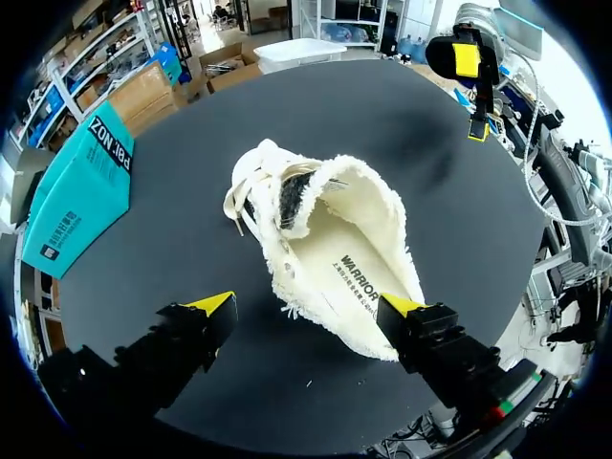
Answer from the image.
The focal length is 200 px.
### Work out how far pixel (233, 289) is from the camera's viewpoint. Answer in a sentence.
The distance from the camera to pixel (233, 289) is 7.7 inches.

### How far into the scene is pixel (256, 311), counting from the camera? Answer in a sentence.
In this image, the depth of pixel (256, 311) is roughly 7.3 inches.

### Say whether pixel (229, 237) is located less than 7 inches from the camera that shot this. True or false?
false

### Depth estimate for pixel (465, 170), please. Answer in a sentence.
Pixel (465, 170) has a depth from the camera of 10.4 inches.

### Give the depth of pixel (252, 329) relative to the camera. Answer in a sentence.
The z-distance from the camera to pixel (252, 329) is 7.0 inches.

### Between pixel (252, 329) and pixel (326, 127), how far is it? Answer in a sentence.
Pixel (326, 127) and pixel (252, 329) are 11.6 inches apart.

